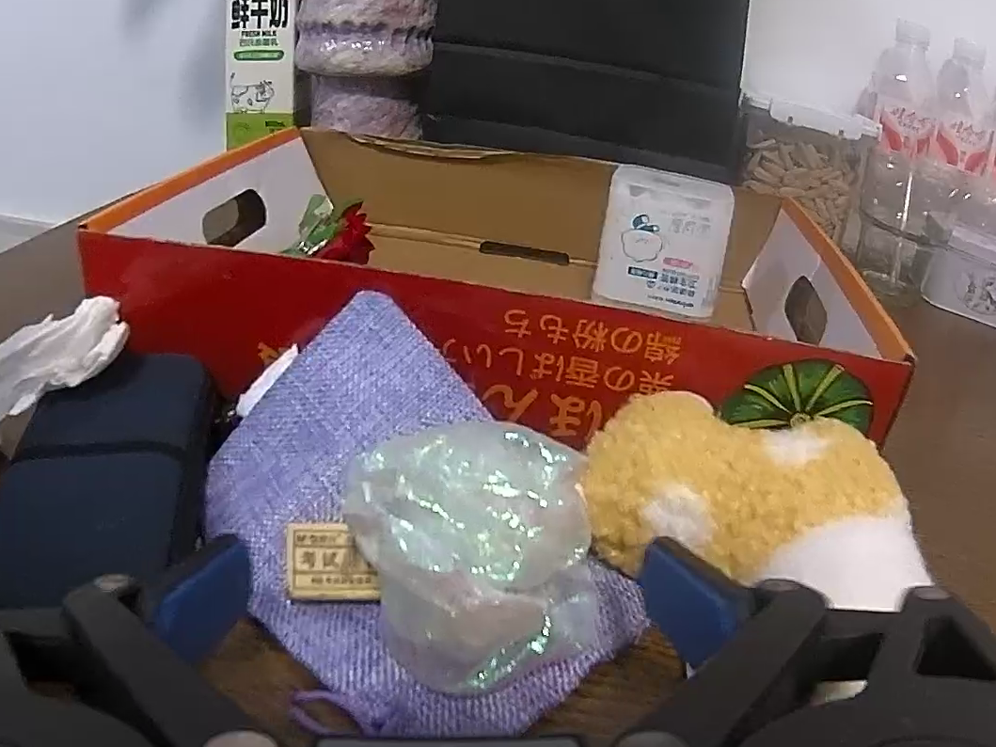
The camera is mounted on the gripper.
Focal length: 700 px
(1) Tearing strips off a print of this image starting at its top, which of the purple pouch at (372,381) or the yellow plush toy is torn away first?
Solution: the purple pouch
(2) If the photo is cropped starting at the lower edge, would the purple pouch be removed before the yellow plush toy?
Solution: no
(3) If the camera had to dodge the yellow plush toy, which way should it dodge, right or left?
Solution: left
(4) Knock the yellow plush toy into the purple pouch: which way does the purple pouch go on camera, right or left?
Solution: left
